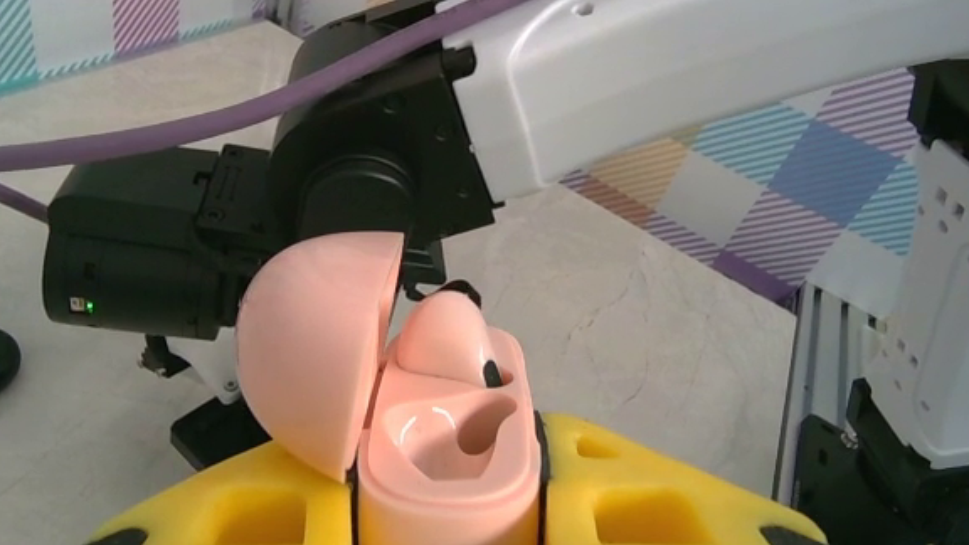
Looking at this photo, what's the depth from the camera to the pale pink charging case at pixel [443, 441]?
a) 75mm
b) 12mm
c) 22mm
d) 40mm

a

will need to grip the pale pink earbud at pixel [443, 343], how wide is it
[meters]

0.012m.

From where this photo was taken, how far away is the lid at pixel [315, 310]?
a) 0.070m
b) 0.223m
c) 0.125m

a

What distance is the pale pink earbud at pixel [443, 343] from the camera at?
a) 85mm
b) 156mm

a

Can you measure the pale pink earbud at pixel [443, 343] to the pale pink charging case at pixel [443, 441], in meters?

0.013m.

